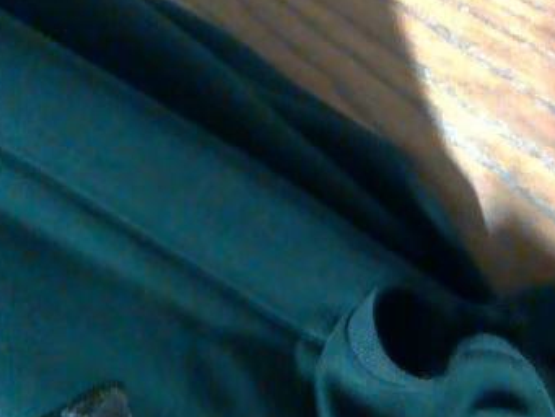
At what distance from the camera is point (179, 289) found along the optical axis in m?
0.236

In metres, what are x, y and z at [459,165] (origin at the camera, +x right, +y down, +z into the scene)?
(0.077, -0.018, 0.216)

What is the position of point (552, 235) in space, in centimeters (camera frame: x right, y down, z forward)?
(11.0, 1.1, 19.9)

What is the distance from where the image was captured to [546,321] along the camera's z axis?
19.5 centimetres

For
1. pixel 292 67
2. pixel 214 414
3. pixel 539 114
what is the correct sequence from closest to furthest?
pixel 539 114
pixel 214 414
pixel 292 67

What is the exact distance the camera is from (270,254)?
219 mm

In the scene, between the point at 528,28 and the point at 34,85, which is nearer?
the point at 528,28

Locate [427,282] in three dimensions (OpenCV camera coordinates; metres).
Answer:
(0.062, 0.030, 0.210)

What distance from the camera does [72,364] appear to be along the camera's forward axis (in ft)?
0.787

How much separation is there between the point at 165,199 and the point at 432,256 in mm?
114

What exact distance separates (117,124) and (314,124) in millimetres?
83

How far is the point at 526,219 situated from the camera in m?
0.204

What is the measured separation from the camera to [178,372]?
23.3 cm

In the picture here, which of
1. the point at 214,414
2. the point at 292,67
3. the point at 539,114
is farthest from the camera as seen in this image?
the point at 292,67

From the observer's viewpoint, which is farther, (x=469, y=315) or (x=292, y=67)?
(x=292, y=67)

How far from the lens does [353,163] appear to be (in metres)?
0.233

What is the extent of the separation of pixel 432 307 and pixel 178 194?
0.113 meters

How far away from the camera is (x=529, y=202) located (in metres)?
0.203

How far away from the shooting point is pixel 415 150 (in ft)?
0.738

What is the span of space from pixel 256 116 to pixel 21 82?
0.095m

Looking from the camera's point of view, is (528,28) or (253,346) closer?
(528,28)

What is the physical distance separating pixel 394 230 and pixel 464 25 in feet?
0.297

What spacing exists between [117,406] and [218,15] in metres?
0.217
